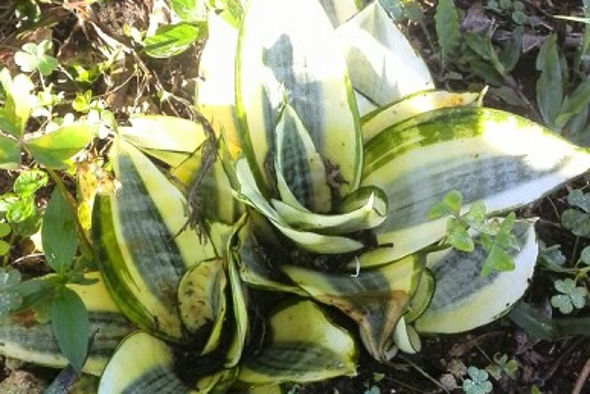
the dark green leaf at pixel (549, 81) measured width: 0.014 m
